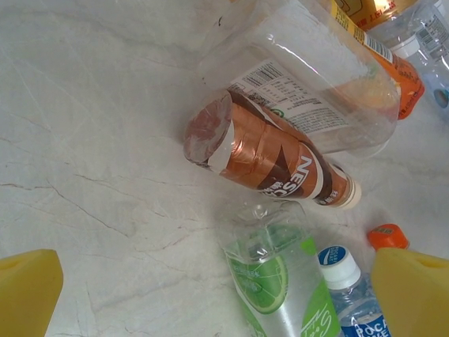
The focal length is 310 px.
Query: From the camera's view, compared with the green-labelled bottle located at (x=277, y=282), is the blue-capped bottle located at (x=352, y=297) right or left?
Result: right
Query: Looking from the brown-labelled bottle located at (x=273, y=155) in the image, is the green-labelled bottle located at (x=277, y=282) up or down?
Result: down
Query: Is the 10 centimeters opening of the gripper too small for the brown-labelled bottle located at (x=273, y=155)?
Result: no
Query: Left or right: which way does the brown-labelled bottle located at (x=273, y=155) travel to reach the blue-capped bottle located at (x=352, y=297) in this shot?
Result: right
Query: To get to the blue-capped bottle located at (x=352, y=297), what vertical direction in the photo does the brown-labelled bottle located at (x=273, y=155) need to move in?
Result: down
